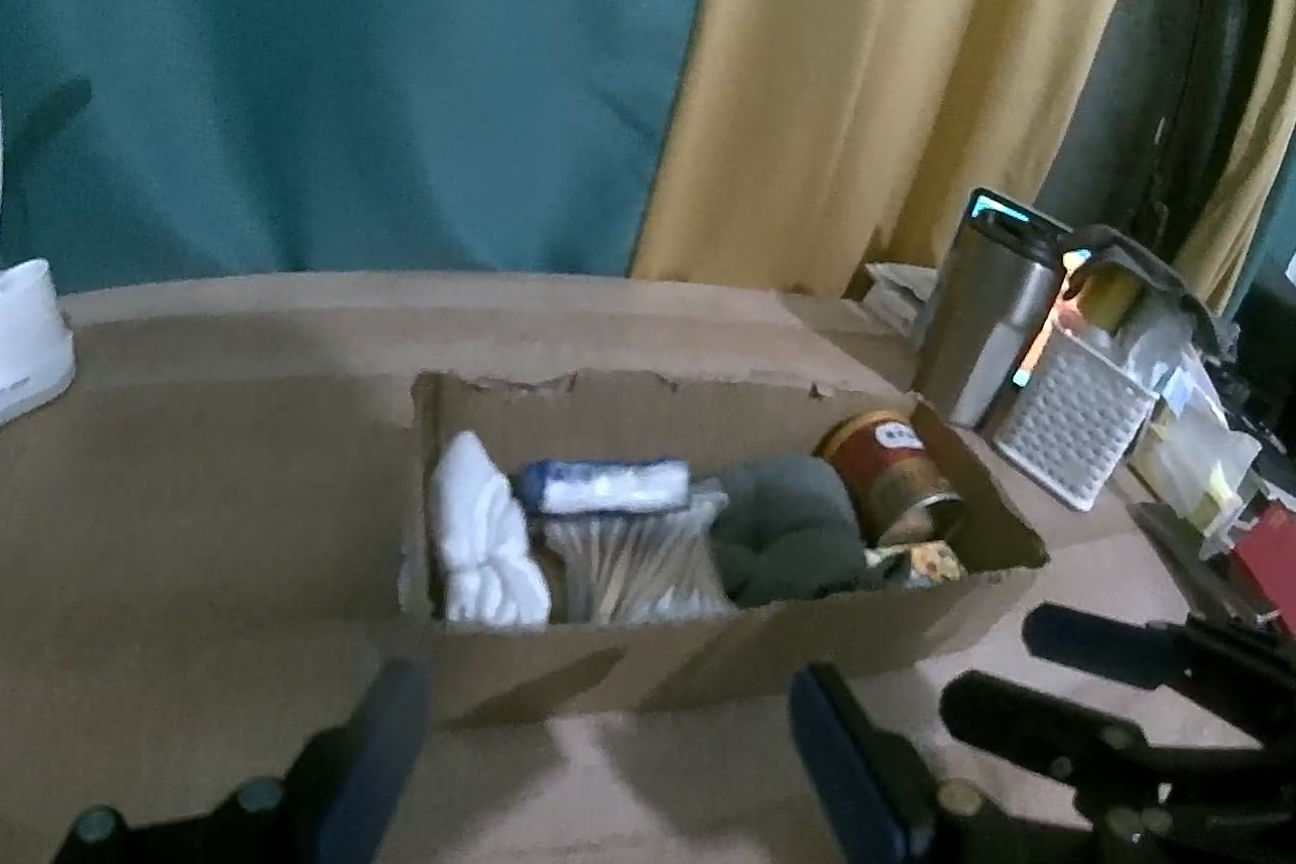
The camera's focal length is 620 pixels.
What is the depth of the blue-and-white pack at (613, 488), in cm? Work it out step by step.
True span ≈ 6.2 cm
Edge pixels: (515, 490), (690, 488)
Span in pixels = √((690 - 515)² + (490 - 488)²) = 175 px
Distance from the camera = focal length × true span / span in pixels = 620 × 6.2 / 175 = 22.0 cm
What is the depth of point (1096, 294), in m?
0.330
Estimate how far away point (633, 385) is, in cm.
25.8
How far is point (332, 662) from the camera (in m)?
0.211
